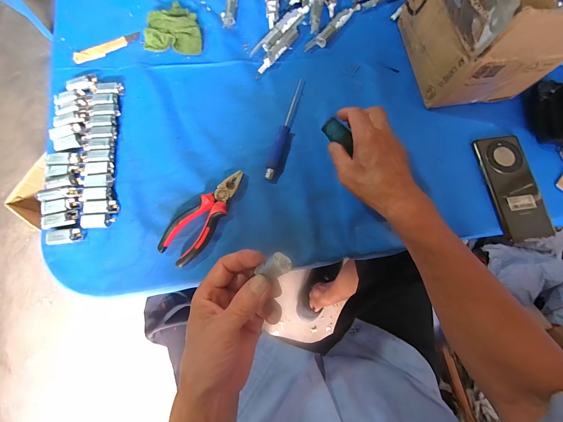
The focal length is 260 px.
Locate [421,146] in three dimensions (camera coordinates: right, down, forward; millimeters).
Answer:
(227, -105, 422)

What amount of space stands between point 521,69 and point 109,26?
66.8 cm

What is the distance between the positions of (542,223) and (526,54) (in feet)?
0.77

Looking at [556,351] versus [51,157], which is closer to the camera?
[556,351]

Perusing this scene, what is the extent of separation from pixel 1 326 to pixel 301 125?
49.45 inches

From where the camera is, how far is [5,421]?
854 millimetres

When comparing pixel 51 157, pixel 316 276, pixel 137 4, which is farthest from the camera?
pixel 316 276

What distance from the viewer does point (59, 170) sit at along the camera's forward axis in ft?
1.27

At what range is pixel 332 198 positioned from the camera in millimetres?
399

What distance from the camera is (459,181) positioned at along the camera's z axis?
409 mm

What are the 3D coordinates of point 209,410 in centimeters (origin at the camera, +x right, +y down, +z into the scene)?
(-6.5, 17.9, 23.5)

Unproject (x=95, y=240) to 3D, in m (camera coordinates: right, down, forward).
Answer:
(-0.267, 0.043, 0.375)

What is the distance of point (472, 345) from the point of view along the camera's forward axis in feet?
0.85

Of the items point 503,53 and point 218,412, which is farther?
point 503,53

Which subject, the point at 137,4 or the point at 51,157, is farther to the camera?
the point at 137,4

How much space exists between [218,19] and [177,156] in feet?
0.91

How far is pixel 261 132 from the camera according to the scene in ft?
1.37

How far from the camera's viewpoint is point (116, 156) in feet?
1.32

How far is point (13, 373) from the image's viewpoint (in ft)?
2.90

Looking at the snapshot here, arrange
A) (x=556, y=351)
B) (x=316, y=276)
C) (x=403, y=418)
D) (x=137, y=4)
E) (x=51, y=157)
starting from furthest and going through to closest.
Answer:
(x=316, y=276) → (x=137, y=4) → (x=51, y=157) → (x=403, y=418) → (x=556, y=351)

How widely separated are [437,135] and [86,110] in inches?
22.20

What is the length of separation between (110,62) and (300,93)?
1.092 feet

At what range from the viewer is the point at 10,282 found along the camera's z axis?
97.0 cm
